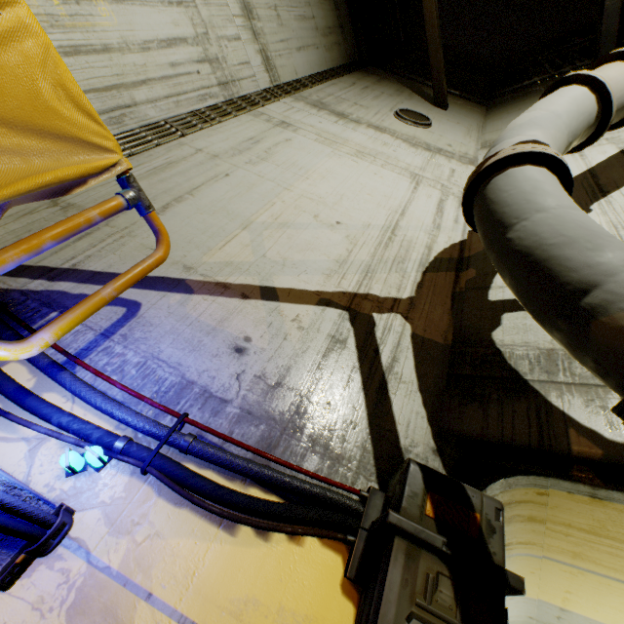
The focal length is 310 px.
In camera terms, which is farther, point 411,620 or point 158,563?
point 158,563

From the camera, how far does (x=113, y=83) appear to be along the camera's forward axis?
3.51m

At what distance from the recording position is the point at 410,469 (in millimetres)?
1459

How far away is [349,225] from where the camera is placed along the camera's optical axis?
11.1 ft

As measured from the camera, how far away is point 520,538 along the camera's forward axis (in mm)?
2205

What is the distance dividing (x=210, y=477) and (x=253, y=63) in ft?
21.5

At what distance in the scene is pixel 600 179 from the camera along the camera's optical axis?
371cm

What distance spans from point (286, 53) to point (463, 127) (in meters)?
4.19

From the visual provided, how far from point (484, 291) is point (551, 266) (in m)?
1.47

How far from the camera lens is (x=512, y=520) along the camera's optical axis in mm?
2047

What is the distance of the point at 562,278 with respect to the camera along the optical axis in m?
1.44

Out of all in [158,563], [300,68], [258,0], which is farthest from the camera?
[300,68]

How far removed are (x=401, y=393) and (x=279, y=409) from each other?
2.76 ft

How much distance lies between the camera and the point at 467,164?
549 centimetres

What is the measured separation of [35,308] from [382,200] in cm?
357

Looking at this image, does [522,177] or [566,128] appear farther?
[566,128]

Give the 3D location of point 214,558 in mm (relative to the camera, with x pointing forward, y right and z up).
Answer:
(1372, -431, -1083)

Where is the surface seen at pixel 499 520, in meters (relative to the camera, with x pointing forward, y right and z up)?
(1.36, 0.82, -0.91)

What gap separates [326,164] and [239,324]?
304 cm

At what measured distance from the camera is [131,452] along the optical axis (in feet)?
4.91

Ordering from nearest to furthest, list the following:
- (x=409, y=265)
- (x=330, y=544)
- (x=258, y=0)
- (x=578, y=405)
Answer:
1. (x=330, y=544)
2. (x=578, y=405)
3. (x=409, y=265)
4. (x=258, y=0)

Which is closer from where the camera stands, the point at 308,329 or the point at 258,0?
the point at 308,329

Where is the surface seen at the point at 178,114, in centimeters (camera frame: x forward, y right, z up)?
(421, -179, 266)
